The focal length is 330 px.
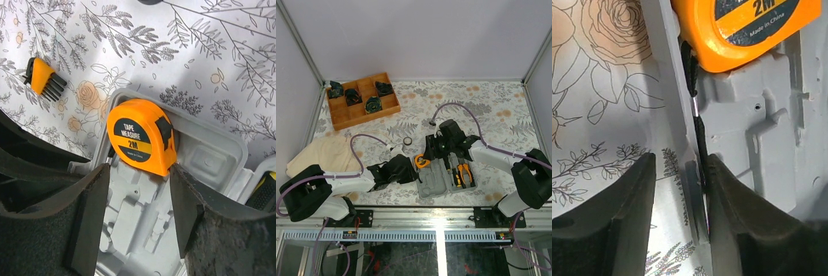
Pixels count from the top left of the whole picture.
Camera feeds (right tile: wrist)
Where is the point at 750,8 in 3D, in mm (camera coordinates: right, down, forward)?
(22, -48, 119)

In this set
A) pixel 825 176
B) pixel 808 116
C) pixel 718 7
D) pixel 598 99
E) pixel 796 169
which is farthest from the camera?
pixel 825 176

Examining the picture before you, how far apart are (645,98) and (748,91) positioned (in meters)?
0.046

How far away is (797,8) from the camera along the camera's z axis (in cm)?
13.1

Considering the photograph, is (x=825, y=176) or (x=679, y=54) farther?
(x=825, y=176)

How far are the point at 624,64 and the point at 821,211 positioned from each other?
0.570 feet

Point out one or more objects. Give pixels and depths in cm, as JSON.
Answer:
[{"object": "grey case", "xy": [786, 132], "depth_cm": 17.5}]

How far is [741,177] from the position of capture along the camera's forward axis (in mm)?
176

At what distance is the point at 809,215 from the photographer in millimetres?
232

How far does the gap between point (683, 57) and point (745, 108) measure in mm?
46

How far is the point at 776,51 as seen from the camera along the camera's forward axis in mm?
159

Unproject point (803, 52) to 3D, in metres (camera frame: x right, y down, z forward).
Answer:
(0.056, -0.043, 0.162)

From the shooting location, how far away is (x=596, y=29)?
0.123 m

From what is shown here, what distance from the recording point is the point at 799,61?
164mm

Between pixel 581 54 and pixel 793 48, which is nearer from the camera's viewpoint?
pixel 581 54

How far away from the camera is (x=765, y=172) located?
176 mm

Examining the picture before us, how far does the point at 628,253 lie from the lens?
7.9cm

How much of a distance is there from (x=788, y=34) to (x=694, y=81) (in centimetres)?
4.5
